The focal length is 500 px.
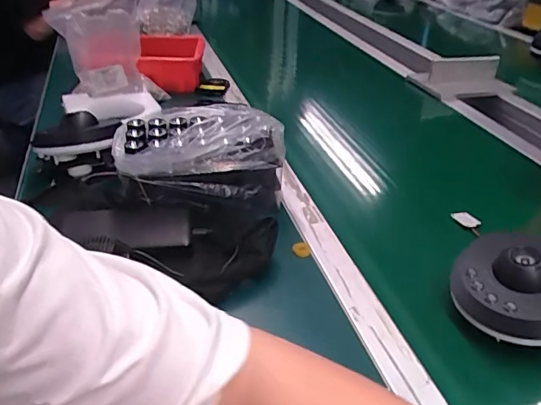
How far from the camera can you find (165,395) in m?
0.254

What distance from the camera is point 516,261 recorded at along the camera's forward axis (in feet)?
1.563

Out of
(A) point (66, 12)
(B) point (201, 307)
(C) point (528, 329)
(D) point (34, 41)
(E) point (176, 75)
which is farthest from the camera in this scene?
(D) point (34, 41)

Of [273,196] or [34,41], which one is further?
[34,41]

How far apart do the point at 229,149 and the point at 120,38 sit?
0.482 meters

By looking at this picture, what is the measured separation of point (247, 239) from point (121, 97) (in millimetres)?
469

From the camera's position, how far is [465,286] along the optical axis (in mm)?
487

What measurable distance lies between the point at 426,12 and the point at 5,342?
2.157m

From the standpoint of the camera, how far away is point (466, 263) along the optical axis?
0.498 m

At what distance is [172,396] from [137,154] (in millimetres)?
393

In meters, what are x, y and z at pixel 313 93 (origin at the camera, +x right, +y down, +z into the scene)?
(0.183, -0.460, 2.118)

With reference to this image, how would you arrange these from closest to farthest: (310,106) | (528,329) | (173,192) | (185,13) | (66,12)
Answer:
(528,329)
(173,192)
(66,12)
(185,13)
(310,106)

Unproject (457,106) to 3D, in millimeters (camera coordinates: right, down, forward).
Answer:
(396, -203, 1063)

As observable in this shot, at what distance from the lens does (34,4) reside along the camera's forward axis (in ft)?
4.392

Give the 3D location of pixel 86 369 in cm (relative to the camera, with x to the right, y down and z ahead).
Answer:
(-8.8, 7.9, 23.9)

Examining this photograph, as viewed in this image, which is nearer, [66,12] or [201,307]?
[201,307]

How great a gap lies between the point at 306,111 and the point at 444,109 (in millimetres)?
1241

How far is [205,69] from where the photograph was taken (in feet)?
3.916

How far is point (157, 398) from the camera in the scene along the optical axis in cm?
25.4

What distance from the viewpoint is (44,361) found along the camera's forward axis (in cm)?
23.3

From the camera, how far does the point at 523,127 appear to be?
3.349ft

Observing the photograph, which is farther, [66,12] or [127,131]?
[66,12]

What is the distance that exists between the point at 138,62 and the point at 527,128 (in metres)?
0.789
